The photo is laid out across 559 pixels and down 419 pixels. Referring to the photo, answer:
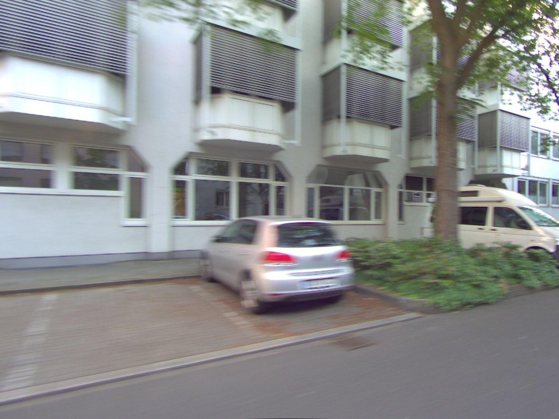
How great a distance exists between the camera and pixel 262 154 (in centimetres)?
1149

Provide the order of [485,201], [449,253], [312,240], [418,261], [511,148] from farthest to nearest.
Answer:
[511,148], [485,201], [449,253], [418,261], [312,240]

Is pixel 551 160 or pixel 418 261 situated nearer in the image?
pixel 418 261

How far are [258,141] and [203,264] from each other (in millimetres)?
4214

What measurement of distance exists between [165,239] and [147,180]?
170cm

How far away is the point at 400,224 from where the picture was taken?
15070mm

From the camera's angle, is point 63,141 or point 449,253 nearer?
point 449,253

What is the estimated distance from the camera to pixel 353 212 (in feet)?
51.6

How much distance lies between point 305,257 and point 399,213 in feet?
36.2

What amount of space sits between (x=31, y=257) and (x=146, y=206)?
115 inches

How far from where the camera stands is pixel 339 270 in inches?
214

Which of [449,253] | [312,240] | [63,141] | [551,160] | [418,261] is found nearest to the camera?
[312,240]

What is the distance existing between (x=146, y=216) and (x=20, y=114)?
364 centimetres

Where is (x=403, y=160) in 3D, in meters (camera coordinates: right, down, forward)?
(5.37, -2.05, 14.79)

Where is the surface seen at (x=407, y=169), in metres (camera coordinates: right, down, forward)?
(5.63, -1.69, 14.97)

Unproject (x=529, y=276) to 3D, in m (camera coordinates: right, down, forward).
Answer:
(5.32, 1.37, 7.15)

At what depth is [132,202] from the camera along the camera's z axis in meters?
11.4

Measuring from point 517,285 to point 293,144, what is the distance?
7724 millimetres

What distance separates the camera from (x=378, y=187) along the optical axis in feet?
47.6

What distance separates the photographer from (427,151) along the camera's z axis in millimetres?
14289

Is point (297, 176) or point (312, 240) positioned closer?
point (312, 240)

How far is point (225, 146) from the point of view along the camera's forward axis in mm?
10840

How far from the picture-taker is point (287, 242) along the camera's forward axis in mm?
5036
